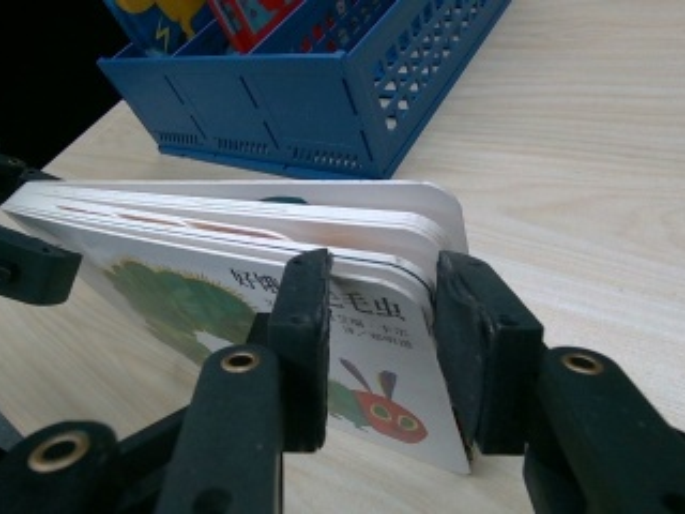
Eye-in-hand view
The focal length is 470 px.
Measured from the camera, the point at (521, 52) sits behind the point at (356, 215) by 10 inches.
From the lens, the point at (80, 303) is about 13 inches away.
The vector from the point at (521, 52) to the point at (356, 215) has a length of 12 inches.
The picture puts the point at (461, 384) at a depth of 3 inches.
